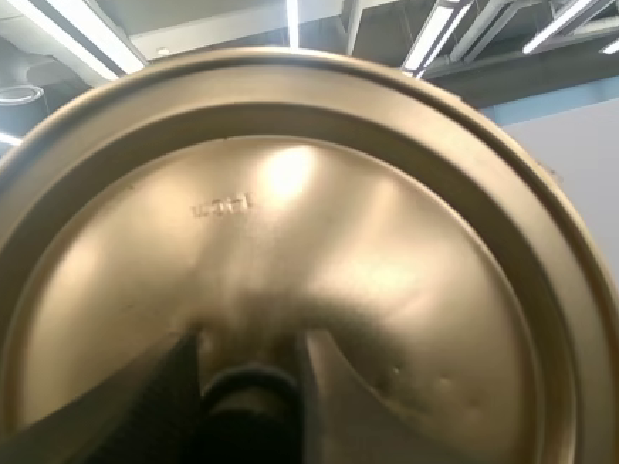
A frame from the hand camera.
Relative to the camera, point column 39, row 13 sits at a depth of 2.19 m.
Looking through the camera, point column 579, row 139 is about 0.50 m away.
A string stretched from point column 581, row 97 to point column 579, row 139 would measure 5.37 m.
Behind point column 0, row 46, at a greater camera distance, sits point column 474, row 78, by 2.08 m.
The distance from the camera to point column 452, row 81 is 5.24 m.
